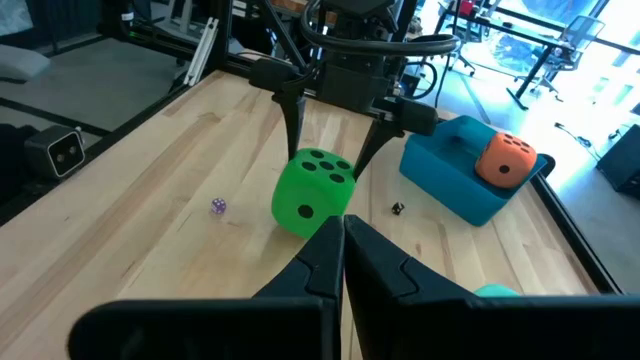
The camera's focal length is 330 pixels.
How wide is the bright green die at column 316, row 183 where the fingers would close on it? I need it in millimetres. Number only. 77
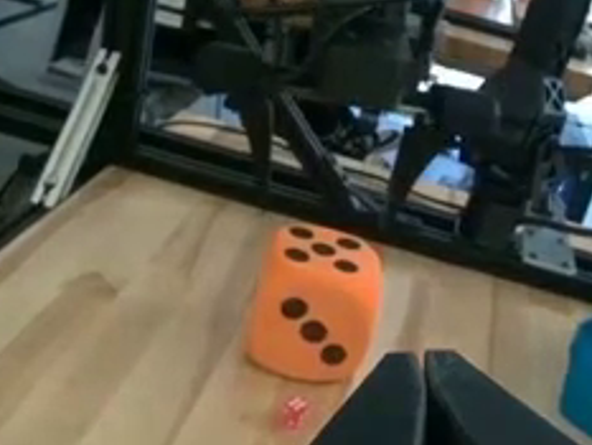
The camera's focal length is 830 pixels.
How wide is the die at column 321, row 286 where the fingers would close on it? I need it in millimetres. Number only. 78
